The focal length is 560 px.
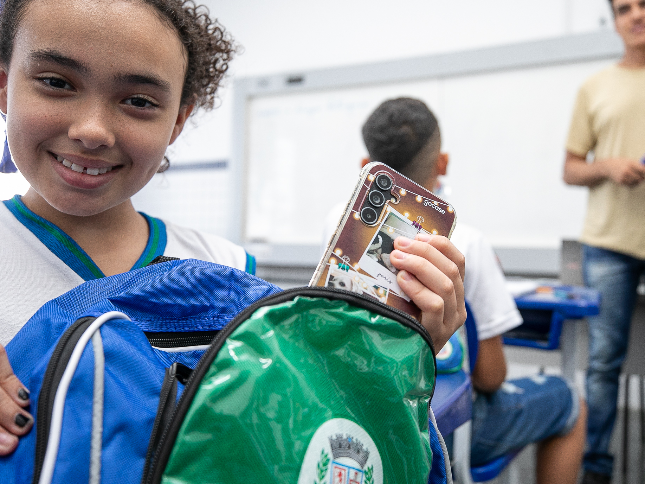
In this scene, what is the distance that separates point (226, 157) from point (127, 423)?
169 inches

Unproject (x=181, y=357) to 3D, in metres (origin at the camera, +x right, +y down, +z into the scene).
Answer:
(-0.12, 0.10, 0.49)

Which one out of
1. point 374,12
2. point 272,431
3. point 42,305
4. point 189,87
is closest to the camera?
point 272,431

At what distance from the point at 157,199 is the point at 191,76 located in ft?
14.3

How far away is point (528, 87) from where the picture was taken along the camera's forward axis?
3.28 metres

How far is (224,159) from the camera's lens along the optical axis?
15.0 ft

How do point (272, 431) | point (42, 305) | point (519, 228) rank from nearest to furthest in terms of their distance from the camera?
point (272, 431)
point (42, 305)
point (519, 228)

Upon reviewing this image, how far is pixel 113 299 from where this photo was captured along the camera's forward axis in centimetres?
48

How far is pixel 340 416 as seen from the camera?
0.45m

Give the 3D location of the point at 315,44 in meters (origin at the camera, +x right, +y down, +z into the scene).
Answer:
(-0.05, -1.49, 4.19)

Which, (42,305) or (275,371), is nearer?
(275,371)

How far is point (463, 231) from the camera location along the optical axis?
4.03 ft

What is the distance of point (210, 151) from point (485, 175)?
2.32 meters

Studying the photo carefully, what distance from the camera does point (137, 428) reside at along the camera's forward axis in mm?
407

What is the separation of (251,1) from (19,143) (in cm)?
430

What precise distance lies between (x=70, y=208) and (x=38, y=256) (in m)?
0.06

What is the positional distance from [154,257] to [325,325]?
1.05 ft

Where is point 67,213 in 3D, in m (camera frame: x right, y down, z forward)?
(-0.30, -0.03, 0.68)

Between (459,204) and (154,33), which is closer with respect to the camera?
(154,33)

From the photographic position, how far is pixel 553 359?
6.59 feet

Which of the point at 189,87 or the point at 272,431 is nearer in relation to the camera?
the point at 272,431

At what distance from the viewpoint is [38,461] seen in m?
0.37

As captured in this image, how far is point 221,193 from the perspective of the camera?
15.0 feet
